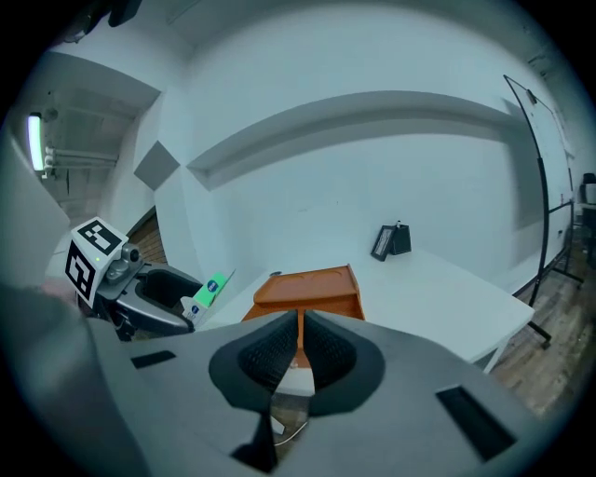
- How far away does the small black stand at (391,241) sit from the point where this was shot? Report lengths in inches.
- 21.5 in
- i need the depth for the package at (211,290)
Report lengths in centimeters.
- 15.6 cm
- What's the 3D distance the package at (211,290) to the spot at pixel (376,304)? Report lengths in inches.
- 14.1 in
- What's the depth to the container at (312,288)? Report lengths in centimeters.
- 33.9 cm
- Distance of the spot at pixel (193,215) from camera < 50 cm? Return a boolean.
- false
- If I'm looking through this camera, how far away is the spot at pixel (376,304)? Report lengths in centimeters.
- 31.3 cm
